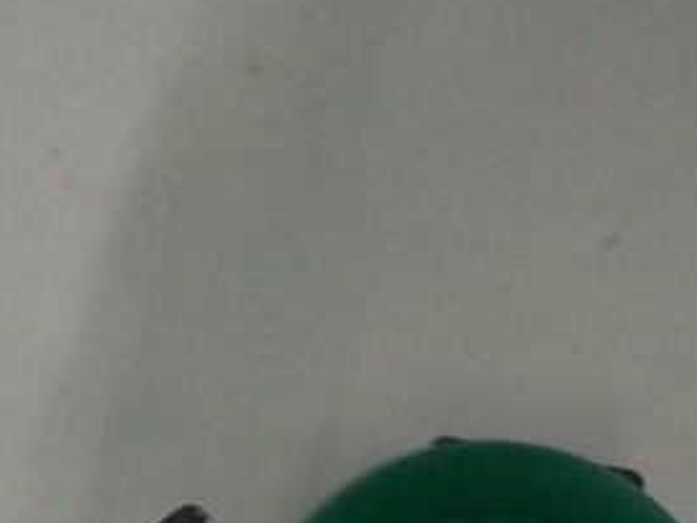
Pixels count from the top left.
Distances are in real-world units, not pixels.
(1) Checking: how far is the spot at pixel (x=513, y=80) from the spot at pixel (x=308, y=34)? Answer in a sentence.
Solution: Going straight from the spot at pixel (x=513, y=80) to the spot at pixel (x=308, y=34) covers 1.3 inches.
(2) Give the depth of the spot at pixel (x=513, y=80) relative to the camera. Answer in a sentence.
Solution: From the lens, the spot at pixel (x=513, y=80) is about 6.4 inches away.
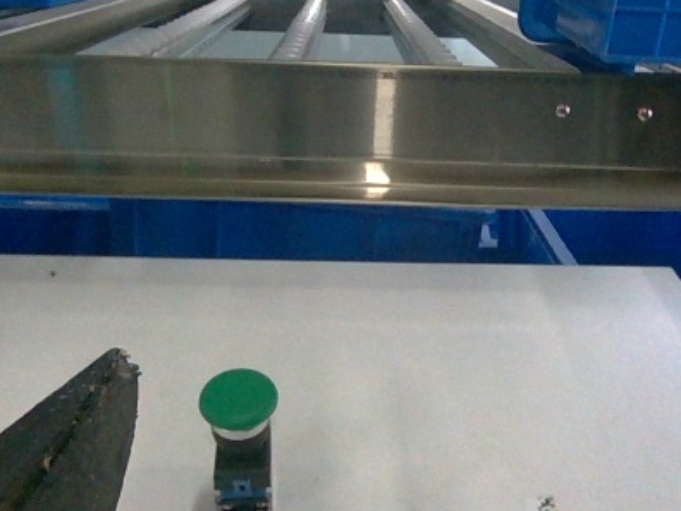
(3) Checking: how far is the green button seen at (x=239, y=437) from the spot at pixel (x=613, y=61)? Answer in a sentence.
Solution: Going straight from the green button seen at (x=239, y=437) to the spot at pixel (x=613, y=61) covers 12.9 inches.
(4) Give the depth of the green button seen at (x=239, y=437) relative to the camera. Answer in a sentence.
Solution: From the lens, the green button seen at (x=239, y=437) is about 13.1 inches away.
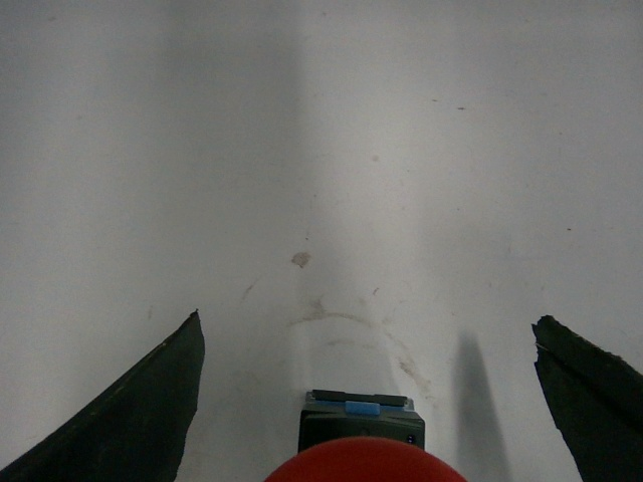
(5) Checking: how far is the spot at pixel (x=19, y=375) from the red button seen at (x=367, y=465)? Answer in a sentence.
Solution: Going straight from the spot at pixel (x=19, y=375) to the red button seen at (x=367, y=465) covers 4.4 inches.
(6) Give the depth of the red button seen at (x=367, y=465) relative to the camera. Answer in a sentence.
Solution: From the lens, the red button seen at (x=367, y=465) is about 2.6 inches away.
